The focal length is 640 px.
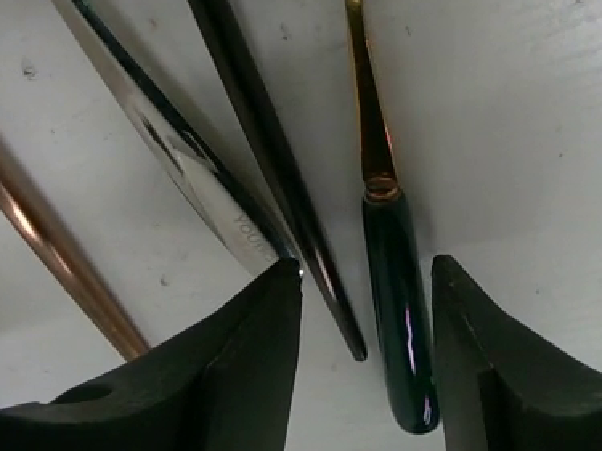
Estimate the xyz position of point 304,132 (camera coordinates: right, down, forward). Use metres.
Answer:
(0.001, -0.021, 0.142)

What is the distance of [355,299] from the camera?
170mm

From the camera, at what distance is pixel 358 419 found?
0.202 meters

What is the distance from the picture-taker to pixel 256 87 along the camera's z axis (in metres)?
0.135

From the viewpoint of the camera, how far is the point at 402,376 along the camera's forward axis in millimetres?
168

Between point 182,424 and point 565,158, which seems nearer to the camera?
point 182,424

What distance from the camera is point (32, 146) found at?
0.521 ft

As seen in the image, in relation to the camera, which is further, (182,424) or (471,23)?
(471,23)

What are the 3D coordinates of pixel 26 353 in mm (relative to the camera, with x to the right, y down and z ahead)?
(-83, 39, 209)

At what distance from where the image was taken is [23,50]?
0.470ft

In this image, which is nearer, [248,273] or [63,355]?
[248,273]

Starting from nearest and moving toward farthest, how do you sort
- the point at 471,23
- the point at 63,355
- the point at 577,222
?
the point at 471,23
the point at 577,222
the point at 63,355

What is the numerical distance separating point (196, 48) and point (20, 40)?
39 mm

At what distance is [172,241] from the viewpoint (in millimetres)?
169

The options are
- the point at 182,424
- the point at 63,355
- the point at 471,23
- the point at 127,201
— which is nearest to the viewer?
the point at 182,424

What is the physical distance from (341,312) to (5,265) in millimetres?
94

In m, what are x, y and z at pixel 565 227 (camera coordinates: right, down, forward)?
(0.063, 0.001, 0.144)

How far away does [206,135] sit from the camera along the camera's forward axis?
14.7 cm

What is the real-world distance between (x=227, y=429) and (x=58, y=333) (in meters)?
0.131

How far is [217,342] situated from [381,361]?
0.322ft

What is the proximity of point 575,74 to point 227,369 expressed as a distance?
3.48 inches

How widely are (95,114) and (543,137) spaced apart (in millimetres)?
100

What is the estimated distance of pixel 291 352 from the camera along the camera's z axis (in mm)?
135
